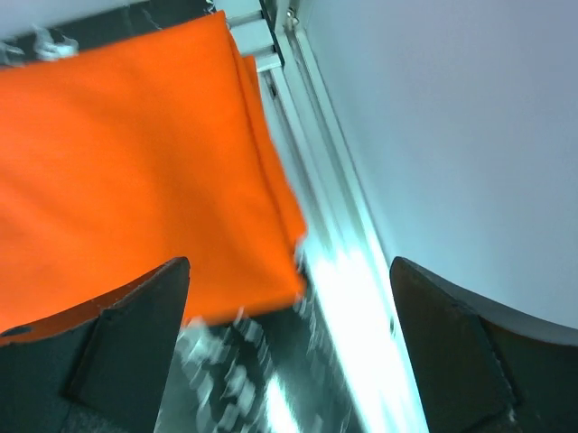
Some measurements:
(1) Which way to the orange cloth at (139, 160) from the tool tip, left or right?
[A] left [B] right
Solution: A
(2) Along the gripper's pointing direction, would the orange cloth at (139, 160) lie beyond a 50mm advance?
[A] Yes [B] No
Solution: A
